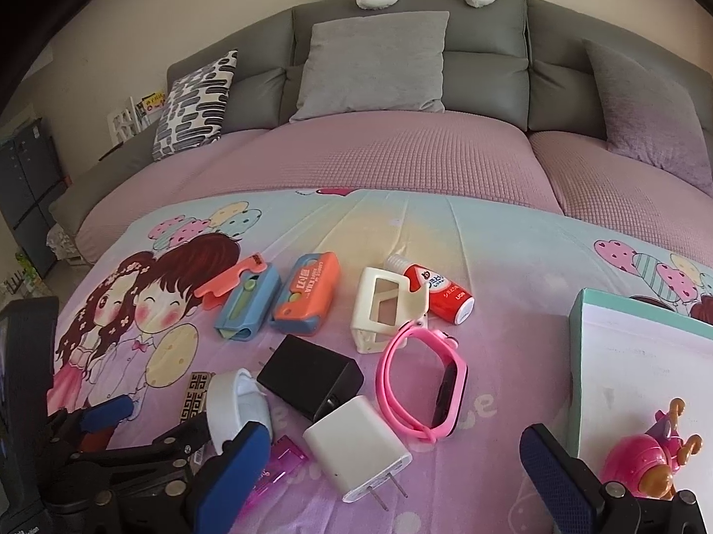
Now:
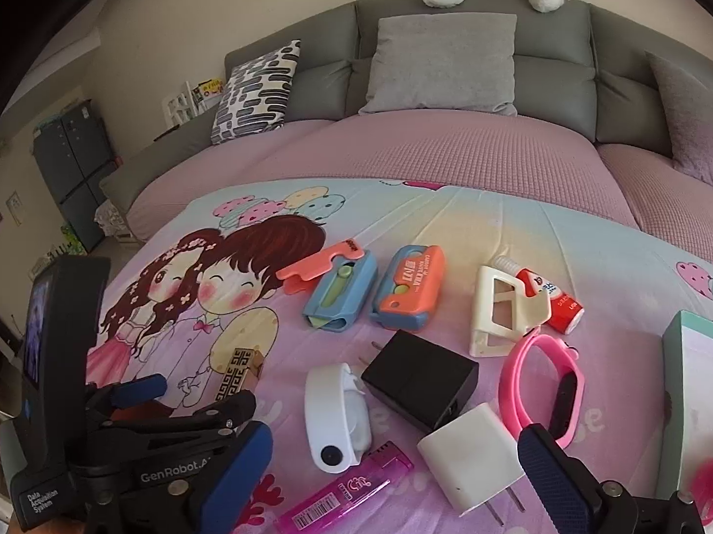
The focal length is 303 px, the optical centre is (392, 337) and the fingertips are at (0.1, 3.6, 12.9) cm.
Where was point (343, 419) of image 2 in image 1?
[236, 419]
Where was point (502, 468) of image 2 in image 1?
[377, 454]
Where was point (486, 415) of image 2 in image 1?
[360, 406]
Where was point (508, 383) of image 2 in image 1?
[379, 376]
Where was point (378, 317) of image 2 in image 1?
[276, 324]
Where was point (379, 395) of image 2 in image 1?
[274, 395]
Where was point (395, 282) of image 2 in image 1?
[290, 290]
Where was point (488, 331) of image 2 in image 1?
[365, 329]
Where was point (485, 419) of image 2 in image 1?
[359, 410]
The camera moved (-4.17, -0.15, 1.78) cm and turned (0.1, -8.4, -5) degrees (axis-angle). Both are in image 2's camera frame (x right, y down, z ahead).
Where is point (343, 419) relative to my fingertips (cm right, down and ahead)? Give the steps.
Same point in image 1: (236, 419)
Lens distortion: too large to triangulate
Depth by eye ~ 12.4 cm
Right of the camera ~ -2.1 cm
Down from the camera ~ 3.5 cm
Offset = (right, down, depth) - fingertips = (-2.1, 3.5, 12.4) - (0.1, 3.6, 12.9) = (-2.2, -0.1, -0.5) cm
Between the fingers? maybe
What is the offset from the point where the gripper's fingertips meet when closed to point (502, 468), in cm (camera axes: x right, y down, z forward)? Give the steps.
Same point in image 1: (377, 454)
Lens distortion: too large to triangulate
Depth by eye ~ 11.9 cm
Right of the camera ~ 4.9 cm
Down from the camera ~ 5.8 cm
Offset = (right, down, depth) - fingertips = (4.9, 5.8, 11.9) - (0.1, 3.6, 12.9) = (4.8, 2.2, -1.0) cm
Between the fingers? no
